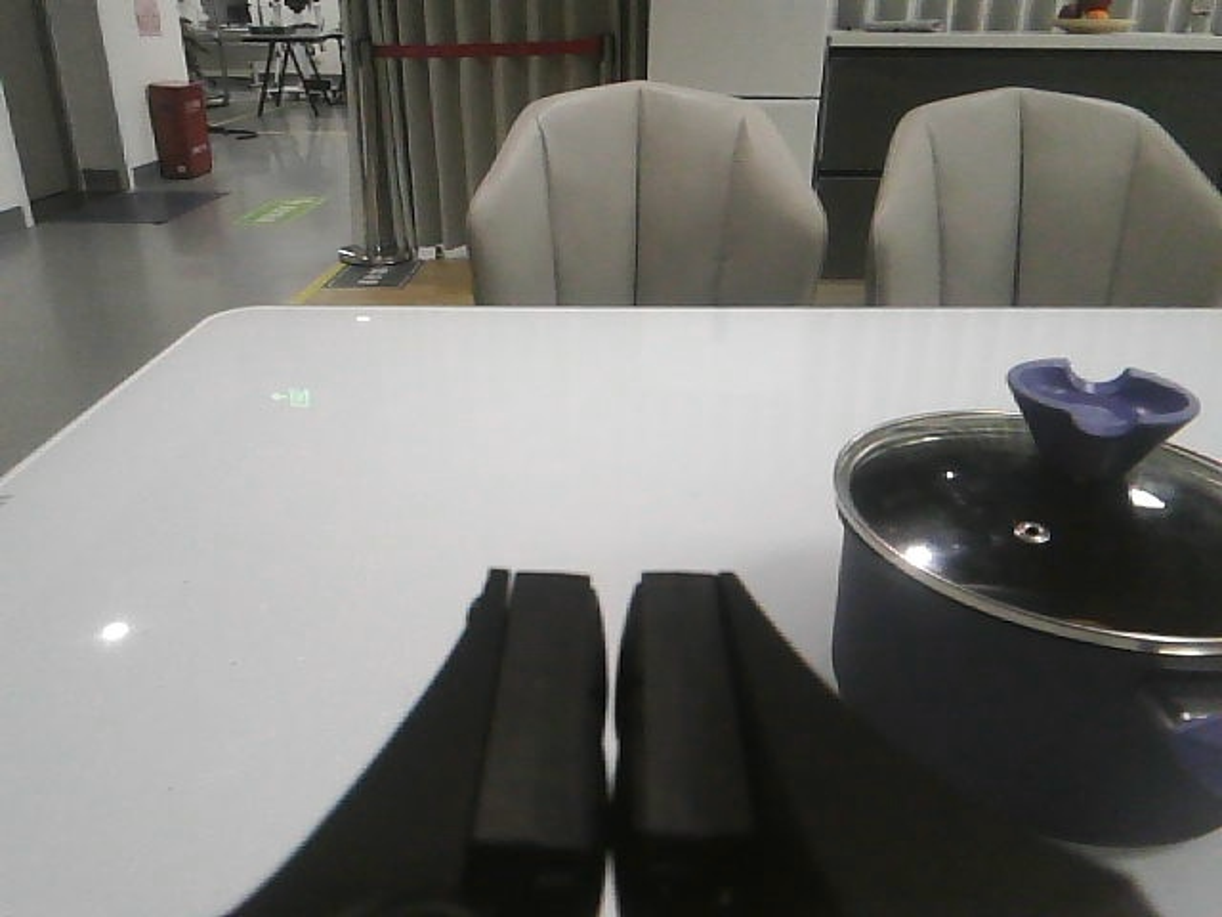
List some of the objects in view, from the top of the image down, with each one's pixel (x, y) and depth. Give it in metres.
1. beige chair: [627, 193]; 1.323 m
2. beige chair: [1005, 195]; 1.295 m

